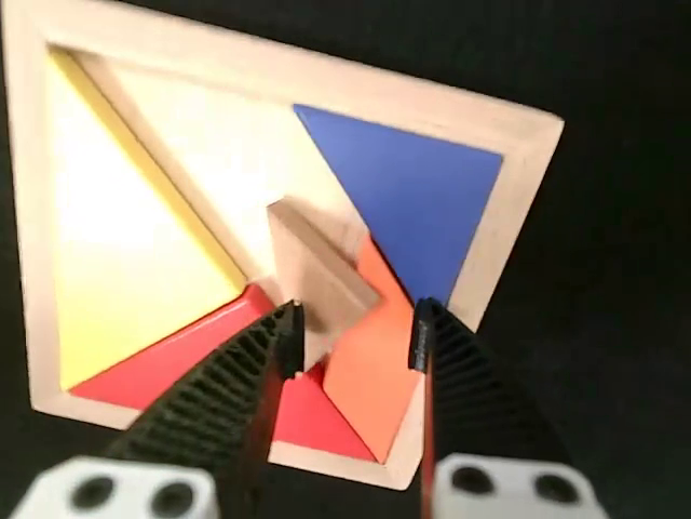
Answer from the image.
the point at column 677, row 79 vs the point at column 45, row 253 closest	the point at column 677, row 79
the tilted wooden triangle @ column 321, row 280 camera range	5.2 in
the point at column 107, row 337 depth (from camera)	5.9 in
